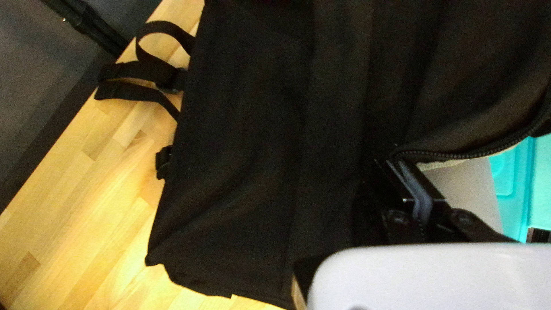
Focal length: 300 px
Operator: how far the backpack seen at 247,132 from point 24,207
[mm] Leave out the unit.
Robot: 367
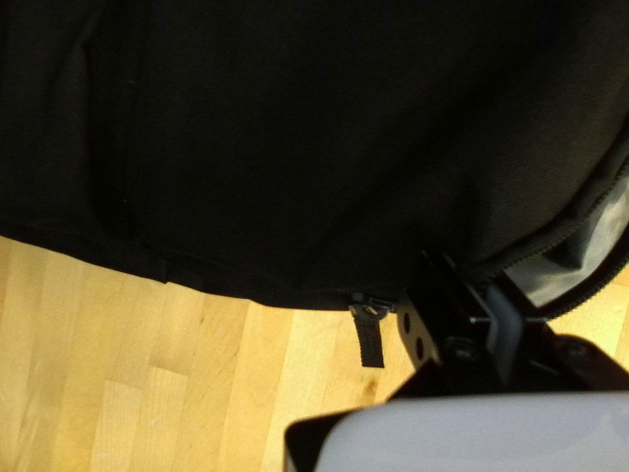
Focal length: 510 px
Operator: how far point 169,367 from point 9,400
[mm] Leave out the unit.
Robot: 123
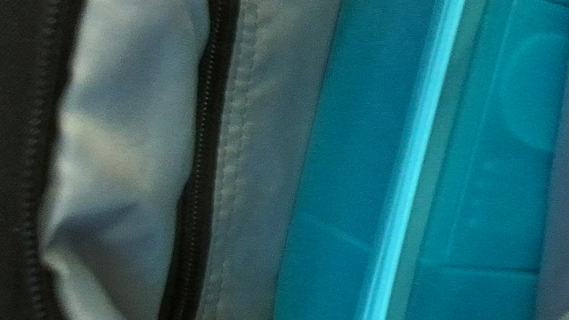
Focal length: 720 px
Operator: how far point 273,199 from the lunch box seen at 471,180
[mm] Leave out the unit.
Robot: 80
